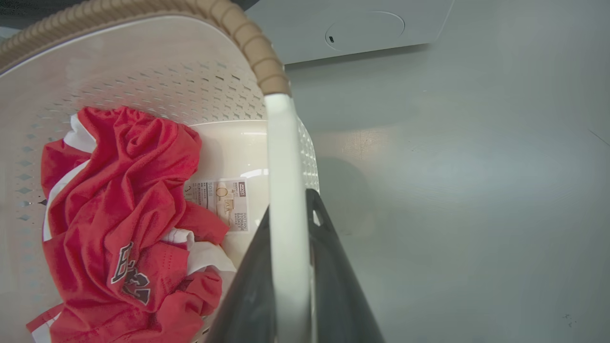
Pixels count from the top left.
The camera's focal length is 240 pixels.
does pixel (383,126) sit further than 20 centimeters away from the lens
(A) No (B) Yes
(B) Yes

